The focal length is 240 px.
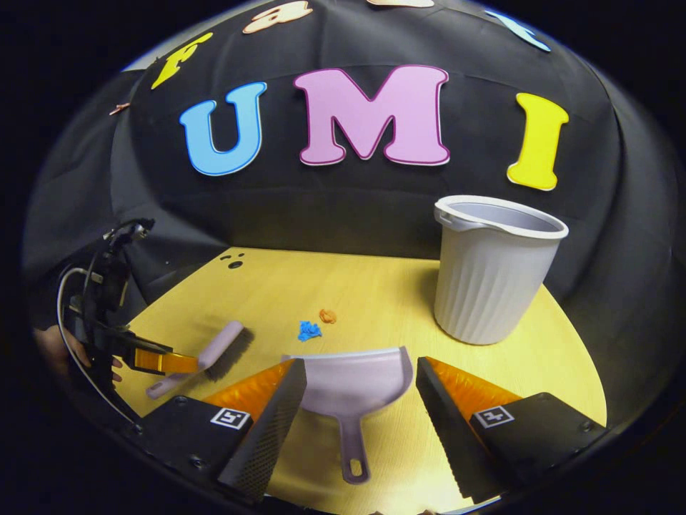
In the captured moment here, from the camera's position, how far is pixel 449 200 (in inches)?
14.72

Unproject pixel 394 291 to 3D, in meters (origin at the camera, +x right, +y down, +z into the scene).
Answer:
(0.124, 0.092, 0.533)

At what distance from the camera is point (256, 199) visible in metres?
0.673

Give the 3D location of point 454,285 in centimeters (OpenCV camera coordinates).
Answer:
(17.9, 5.0, 33.3)

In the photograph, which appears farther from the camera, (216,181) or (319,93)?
(216,181)

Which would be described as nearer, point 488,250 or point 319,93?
point 488,250

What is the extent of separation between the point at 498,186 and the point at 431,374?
0.564 m

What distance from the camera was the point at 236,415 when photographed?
0.065m

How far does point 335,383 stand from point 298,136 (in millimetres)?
628

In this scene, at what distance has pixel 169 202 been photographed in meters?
0.753

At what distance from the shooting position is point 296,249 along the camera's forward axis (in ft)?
2.524

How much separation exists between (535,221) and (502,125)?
291mm

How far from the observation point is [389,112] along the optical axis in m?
0.429

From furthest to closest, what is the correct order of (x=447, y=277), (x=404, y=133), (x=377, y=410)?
1. (x=404, y=133)
2. (x=447, y=277)
3. (x=377, y=410)

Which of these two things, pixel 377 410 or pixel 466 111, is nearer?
pixel 377 410

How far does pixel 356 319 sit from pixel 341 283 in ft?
0.497

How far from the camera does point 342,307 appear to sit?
49.1 cm

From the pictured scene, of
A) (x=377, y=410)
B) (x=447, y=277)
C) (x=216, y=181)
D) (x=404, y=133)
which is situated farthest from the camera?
(x=216, y=181)

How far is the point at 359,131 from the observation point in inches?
18.75

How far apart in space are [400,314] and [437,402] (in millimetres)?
377

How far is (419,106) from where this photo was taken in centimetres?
40.0

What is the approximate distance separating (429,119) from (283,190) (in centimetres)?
45.3

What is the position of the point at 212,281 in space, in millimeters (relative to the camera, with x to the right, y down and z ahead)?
(-408, 81, 627)
